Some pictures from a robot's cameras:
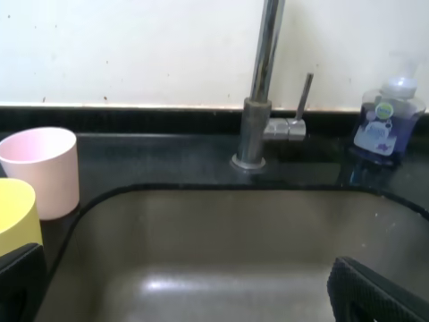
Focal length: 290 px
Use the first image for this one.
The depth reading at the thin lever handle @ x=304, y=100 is 401 mm.
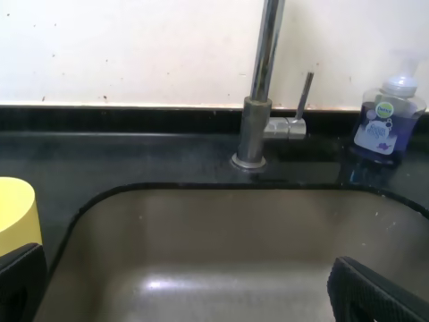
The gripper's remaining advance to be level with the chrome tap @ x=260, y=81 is 311 mm.
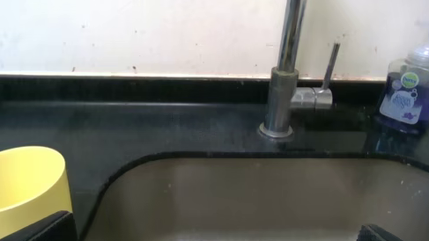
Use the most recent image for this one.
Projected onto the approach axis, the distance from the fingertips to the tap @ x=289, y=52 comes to 311 mm.
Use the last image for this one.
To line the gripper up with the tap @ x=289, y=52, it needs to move 90 mm right.
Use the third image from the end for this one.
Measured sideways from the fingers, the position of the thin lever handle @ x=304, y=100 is 154 mm right.
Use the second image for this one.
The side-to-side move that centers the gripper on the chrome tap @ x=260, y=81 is 88 mm right.
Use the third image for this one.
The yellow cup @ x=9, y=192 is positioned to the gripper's left.
